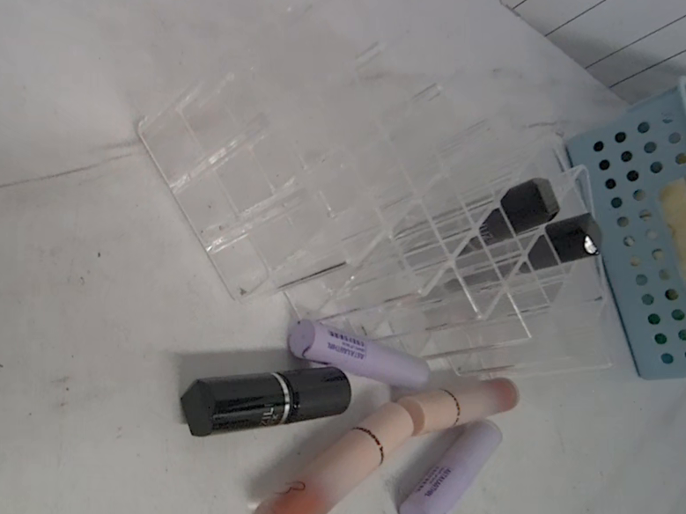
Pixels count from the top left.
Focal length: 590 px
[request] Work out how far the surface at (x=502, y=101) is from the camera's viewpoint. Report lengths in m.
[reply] In this image, the depth of the surface at (x=502, y=101) is roughly 0.509 m.
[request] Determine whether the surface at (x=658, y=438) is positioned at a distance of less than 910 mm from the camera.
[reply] Yes
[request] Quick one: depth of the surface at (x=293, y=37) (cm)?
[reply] The surface at (x=293, y=37) sits 33.4 cm from the camera.
